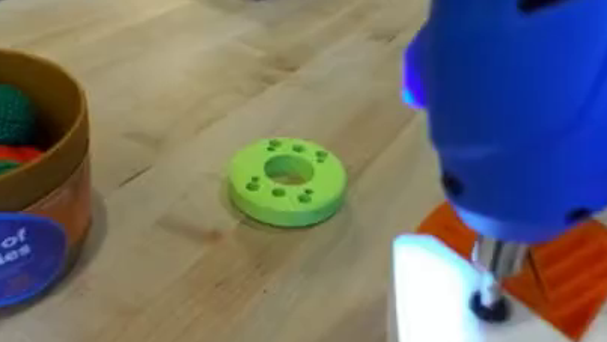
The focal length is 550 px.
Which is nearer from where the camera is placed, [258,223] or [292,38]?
[258,223]

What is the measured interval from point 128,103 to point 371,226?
0.802 feet

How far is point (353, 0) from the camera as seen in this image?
0.759m

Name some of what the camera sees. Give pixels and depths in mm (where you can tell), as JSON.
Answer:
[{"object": "lime-green ring", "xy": [285, 181]}, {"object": "dark screw", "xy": [488, 305]}, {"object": "bucket", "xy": [56, 155], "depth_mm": 287}]

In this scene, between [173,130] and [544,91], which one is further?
[173,130]

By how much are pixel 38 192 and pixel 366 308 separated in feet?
0.641

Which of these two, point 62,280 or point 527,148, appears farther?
point 62,280

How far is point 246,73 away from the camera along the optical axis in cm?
56.8

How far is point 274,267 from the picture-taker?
367 mm

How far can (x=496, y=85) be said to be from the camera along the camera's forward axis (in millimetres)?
85

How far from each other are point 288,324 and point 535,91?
0.275m

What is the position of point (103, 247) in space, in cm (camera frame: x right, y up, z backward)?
(-12.6, -4.9, -36.8)

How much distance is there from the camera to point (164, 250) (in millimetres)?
370

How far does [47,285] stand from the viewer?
340 mm

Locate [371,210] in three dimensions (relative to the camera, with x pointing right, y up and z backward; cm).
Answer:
(5.3, -3.0, -42.2)

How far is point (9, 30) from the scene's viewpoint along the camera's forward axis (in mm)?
580

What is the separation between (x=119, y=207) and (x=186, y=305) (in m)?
0.100

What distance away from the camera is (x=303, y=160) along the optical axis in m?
0.432
